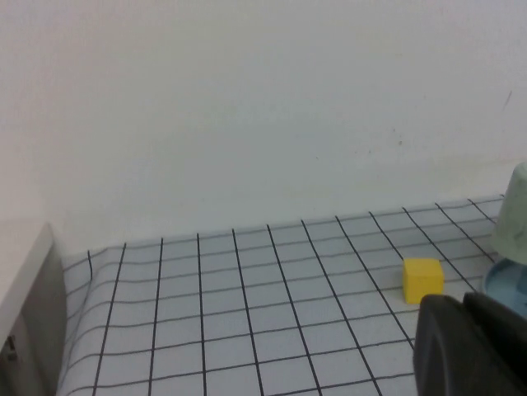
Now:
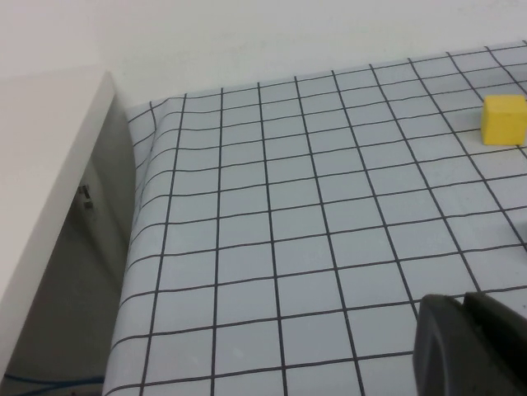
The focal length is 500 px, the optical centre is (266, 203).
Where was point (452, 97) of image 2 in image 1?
[376, 255]
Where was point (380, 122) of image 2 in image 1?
[312, 277]
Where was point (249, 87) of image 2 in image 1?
[189, 238]
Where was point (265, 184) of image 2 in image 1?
[201, 341]
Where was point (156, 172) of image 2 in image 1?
[88, 328]
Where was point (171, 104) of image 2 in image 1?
[110, 254]
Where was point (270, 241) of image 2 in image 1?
out of view
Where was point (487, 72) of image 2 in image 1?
[405, 232]
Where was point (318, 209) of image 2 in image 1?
[253, 369]
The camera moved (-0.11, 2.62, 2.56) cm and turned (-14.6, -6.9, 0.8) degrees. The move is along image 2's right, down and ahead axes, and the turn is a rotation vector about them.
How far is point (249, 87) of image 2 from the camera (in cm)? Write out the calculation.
Same point in image 1: (189, 238)
Lens distortion: small
Corrected for the turn = (189, 238) rotated by (14.6, 6.9, -0.8) degrees = (249, 110)
Shift in y = 110 - 87 = 23 px
Pixels from centre = 110 - 203 = -93 px
Depth = (focal length * move down - pixels from centre * move ahead) / shift = (500 * 2.62 - (-93) * 2.56) / 23 = (1310 - (-238.08)) / 23 = 1548.08 / 23 = 67.3 cm
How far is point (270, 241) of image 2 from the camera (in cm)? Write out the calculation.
Same point in image 1: out of view, so can't triangulate
Depth ≈ 44.8 cm
